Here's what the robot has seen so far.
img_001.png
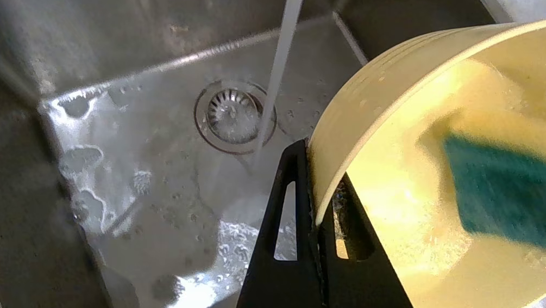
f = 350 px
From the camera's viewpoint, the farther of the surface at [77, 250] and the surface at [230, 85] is the surface at [230, 85].
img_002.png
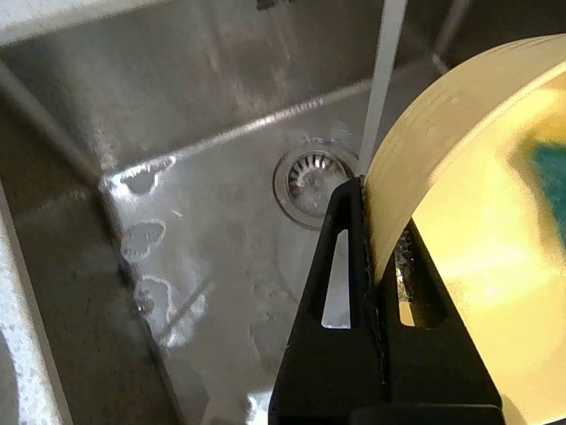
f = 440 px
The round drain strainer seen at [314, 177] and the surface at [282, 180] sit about 0.04 m from each other.
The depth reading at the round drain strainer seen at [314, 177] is 0.53 m.
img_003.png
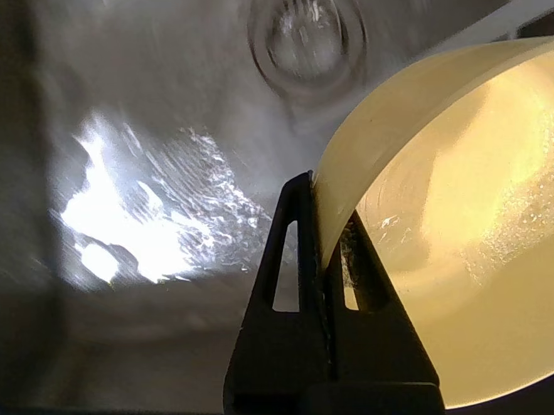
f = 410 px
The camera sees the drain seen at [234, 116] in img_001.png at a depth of 0.51 m.
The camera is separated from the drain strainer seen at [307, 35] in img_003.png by 0.38 m.
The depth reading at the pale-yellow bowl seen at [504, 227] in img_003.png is 0.17 m.
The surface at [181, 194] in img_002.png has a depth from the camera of 0.52 m.
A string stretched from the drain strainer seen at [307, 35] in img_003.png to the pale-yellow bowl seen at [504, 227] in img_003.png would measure 0.28 m.
